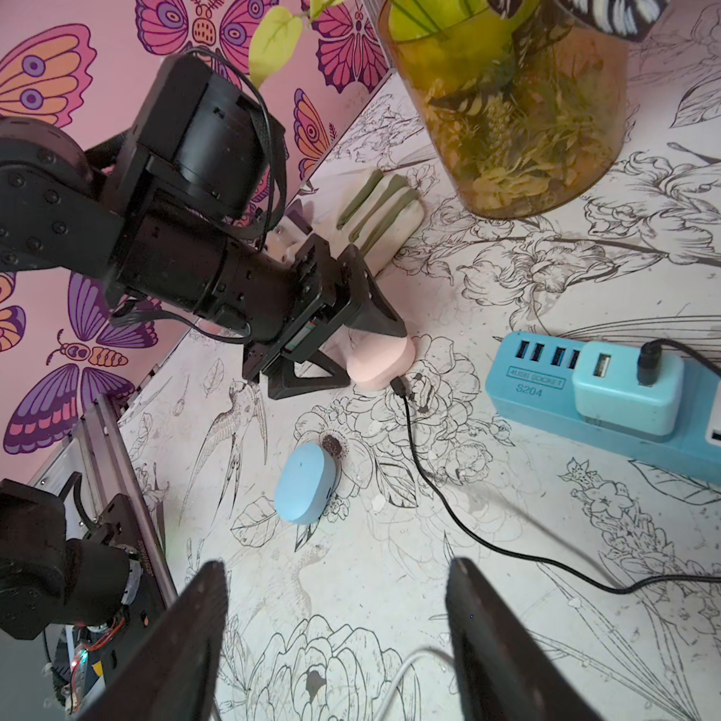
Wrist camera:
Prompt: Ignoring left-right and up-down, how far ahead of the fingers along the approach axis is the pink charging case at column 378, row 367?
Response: 22.9 cm

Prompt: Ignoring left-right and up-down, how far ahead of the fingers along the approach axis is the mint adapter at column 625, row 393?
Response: 9.5 cm

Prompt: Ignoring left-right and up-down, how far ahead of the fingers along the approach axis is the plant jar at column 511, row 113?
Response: 27.3 cm

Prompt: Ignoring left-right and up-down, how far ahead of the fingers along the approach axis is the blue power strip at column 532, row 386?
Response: 15.5 cm

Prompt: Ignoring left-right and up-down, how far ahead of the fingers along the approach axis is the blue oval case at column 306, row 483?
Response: 17.6 cm

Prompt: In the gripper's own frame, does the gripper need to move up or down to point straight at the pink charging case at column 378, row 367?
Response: down

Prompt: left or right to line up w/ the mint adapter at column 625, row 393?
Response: right

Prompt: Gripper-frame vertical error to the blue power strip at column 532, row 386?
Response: down: 4.2 cm

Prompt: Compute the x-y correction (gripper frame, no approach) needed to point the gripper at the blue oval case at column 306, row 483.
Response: left: 2.4 cm / down: 13.7 cm

